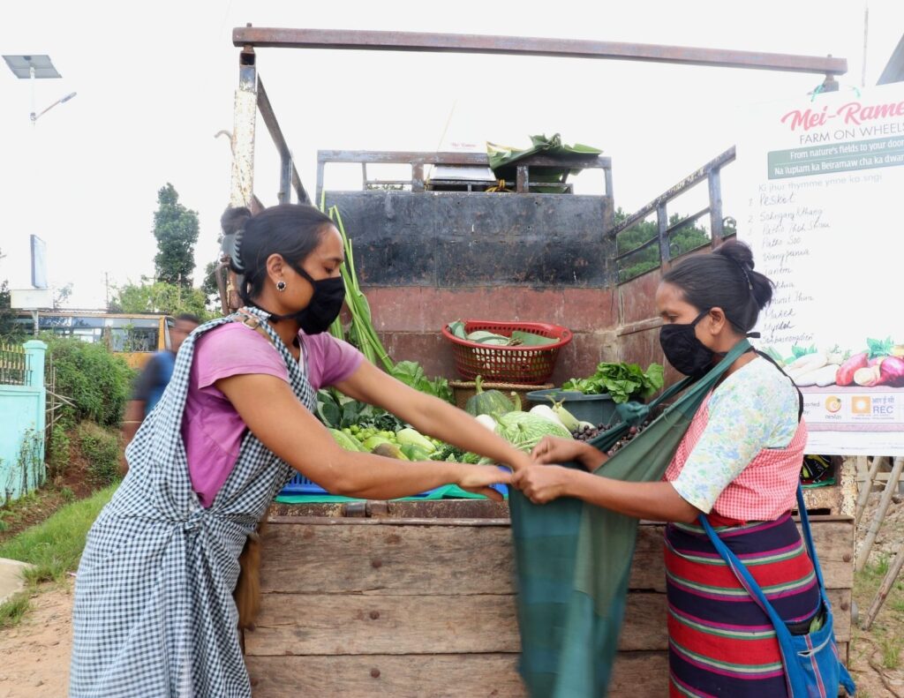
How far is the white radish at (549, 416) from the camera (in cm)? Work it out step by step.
Edges: (530, 409), (564, 425)
Physical size: about 18.3 cm
Apparent size = sqrt((564 - 530)^2 + (425 - 409)^2) = 38 px
Focal length: about 670 px
Distance from the camera = focal length * physical size / apparent size = 670 * 18.3 / 38 = 322.7 cm
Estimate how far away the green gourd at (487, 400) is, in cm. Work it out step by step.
Edges: (474, 381), (515, 408)
Physical size: about 28.0 cm
Apparent size = sqrt((515 - 474)^2 + (408 - 381)^2) = 49 px
Distance from the camera = focal length * physical size / apparent size = 670 * 28.0 / 49 = 382.9 cm
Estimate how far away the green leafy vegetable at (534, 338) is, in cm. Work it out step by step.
Edges: (510, 337), (557, 340)
Physical size: about 30.6 cm
Apparent size = sqrt((557 - 510)^2 + (340 - 337)^2) = 47 px
Distance from the camera = focal length * physical size / apparent size = 670 * 30.6 / 47 = 436.2 cm
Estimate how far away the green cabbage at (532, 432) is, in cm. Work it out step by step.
Edges: (508, 413), (570, 438)
Physical size: about 29.5 cm
Apparent size = sqrt((570 - 508)^2 + (438 - 413)^2) = 67 px
Distance from the camera = focal length * physical size / apparent size = 670 * 29.5 / 67 = 295.0 cm
